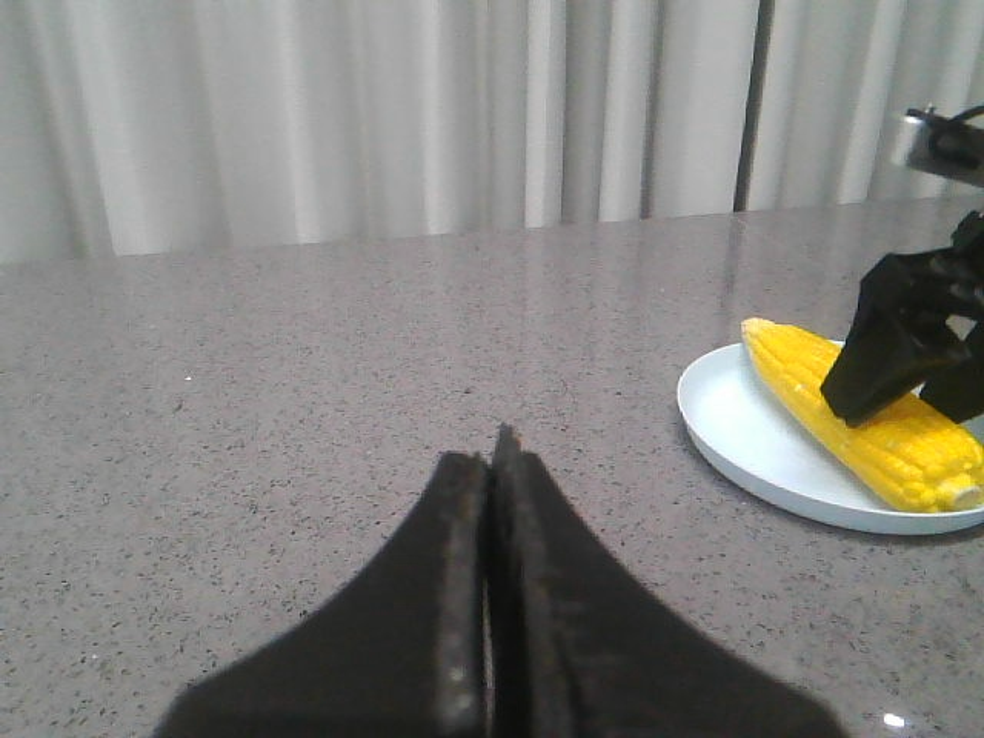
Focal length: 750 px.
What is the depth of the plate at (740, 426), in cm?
39.9
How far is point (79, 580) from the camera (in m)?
0.341
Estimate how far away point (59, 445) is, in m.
0.442
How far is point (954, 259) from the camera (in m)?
0.326
